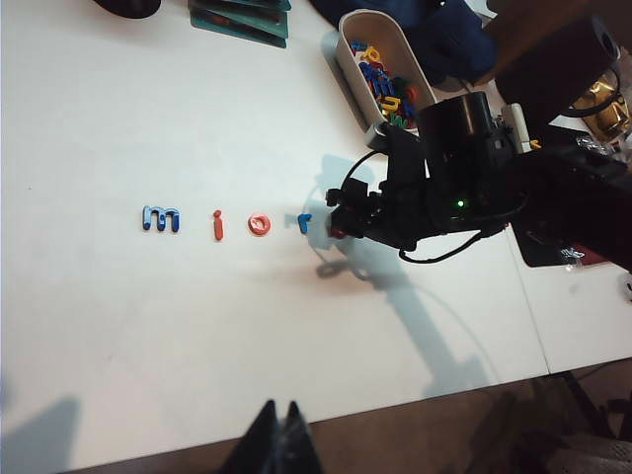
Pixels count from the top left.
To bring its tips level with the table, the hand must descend 34 centimeters.
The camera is 43 centimeters above the table.
